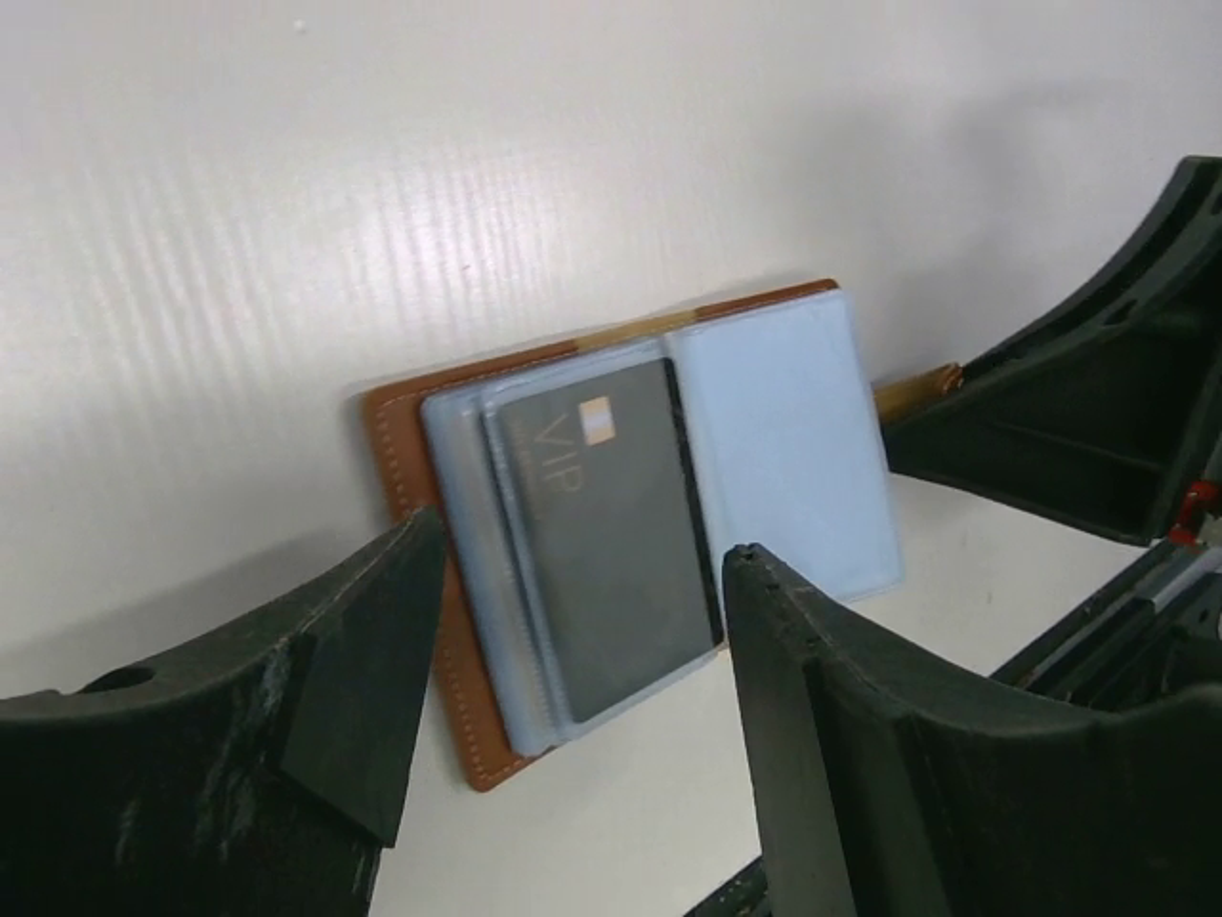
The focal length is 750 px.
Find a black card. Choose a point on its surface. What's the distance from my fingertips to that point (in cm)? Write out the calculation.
Where the fingertips would meet: pixel (583, 562), depth ~ 14.9 cm
Black card: pixel (596, 453), depth ~ 19.0 cm
Forward = object depth - fingertip depth = 19.0 - 14.9 = 4.1 cm
Right of the fingertips ~ 0.1 cm
Down from the fingertips ~ -2.2 cm
Total distance = sqrt(forward**2 + right**2 + down**2) = sqrt(4.1**2 + 0.1**2 + (-2.2)**2) = 4.7 cm
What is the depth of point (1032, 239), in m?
0.332
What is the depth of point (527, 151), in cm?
18.8
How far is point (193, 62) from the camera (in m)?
0.146
